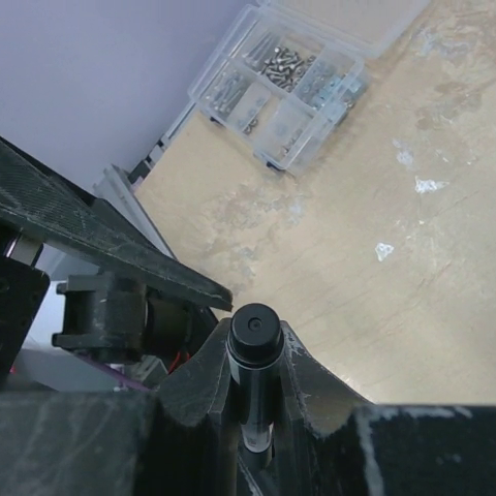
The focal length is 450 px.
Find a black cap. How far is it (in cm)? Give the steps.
Pixel: (256, 333)
Opposite edges: (256, 304), (256, 366)
Span in pixels = 366 - 304 = 62 px
True span ~ 1.4 cm
Depth = focal length * true span / span in pixels = 450 * 1.4 / 62 = 10.2 cm
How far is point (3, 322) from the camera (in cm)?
15.1
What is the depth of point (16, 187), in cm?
11.4
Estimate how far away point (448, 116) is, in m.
0.409
